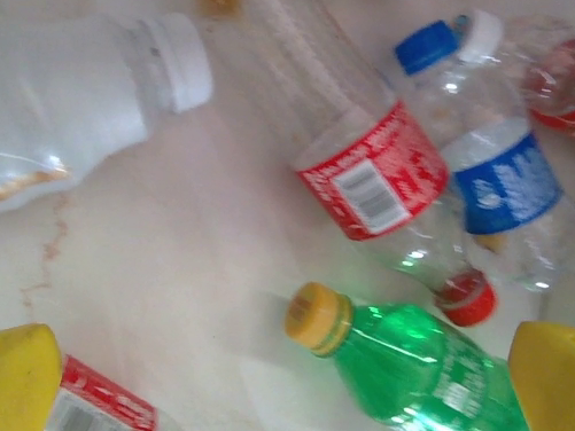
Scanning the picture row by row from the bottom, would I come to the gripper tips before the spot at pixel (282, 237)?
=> yep
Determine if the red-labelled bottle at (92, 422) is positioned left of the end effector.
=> yep
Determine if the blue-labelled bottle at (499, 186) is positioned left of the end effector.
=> nope
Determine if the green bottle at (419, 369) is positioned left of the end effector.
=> nope
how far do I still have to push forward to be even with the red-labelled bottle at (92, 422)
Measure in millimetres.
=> around 40 mm
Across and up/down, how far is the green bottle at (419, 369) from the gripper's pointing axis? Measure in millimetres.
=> right: 64 mm, down: 98 mm
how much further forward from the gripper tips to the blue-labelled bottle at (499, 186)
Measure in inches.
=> around 5.4 in
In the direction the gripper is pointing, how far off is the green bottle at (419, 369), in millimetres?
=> around 81 mm
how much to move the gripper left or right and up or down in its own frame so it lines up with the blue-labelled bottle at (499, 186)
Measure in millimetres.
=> right: 111 mm, down: 30 mm
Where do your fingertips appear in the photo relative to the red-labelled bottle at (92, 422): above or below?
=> above
